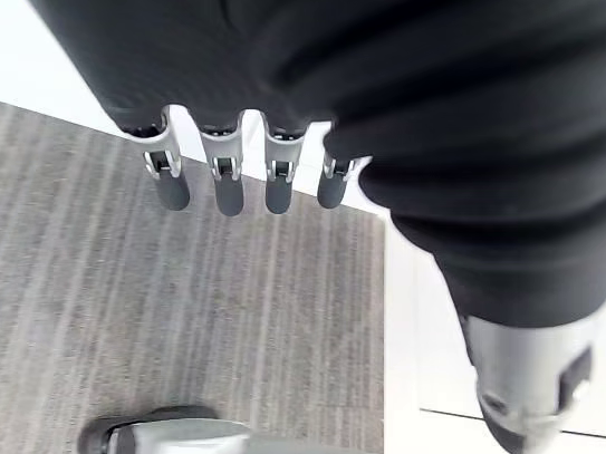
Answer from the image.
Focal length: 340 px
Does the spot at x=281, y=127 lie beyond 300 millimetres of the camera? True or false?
False

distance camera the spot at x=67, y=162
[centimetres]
58.7 centimetres or so.

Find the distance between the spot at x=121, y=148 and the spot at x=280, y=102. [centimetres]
~65.3 centimetres

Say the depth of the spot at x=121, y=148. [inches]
The spot at x=121, y=148 sits about 24.6 inches away.

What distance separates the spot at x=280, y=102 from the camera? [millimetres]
Roughly 68 millimetres from the viewpoint.

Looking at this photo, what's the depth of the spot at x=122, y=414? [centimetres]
51.3 centimetres from the camera.

